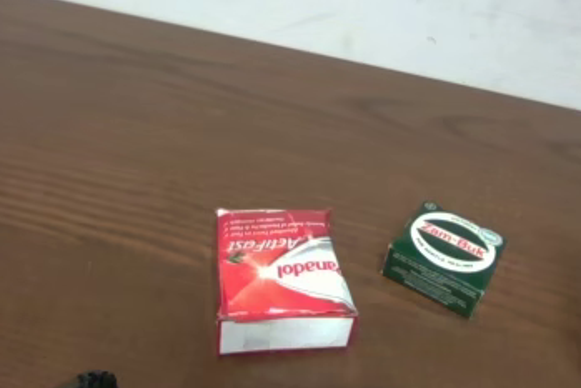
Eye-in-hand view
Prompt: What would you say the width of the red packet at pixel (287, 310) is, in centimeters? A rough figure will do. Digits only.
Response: 6

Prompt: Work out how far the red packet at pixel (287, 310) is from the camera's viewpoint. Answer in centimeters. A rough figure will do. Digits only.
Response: 27

